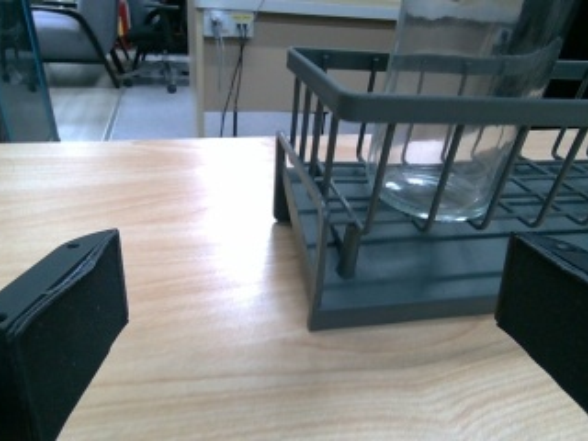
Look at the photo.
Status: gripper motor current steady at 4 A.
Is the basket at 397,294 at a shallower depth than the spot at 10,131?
yes
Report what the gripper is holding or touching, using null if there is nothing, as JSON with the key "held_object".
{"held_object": null}
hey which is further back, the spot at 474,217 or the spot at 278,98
spot at 278,98
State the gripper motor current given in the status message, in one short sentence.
The gripper motor current is 4 A.
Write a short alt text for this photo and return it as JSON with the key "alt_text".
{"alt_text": "Open gripper jaws above a wooden tabletop, facing a dark grey wire rack with a clear glass container in it"}
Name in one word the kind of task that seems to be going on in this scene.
Manipulation
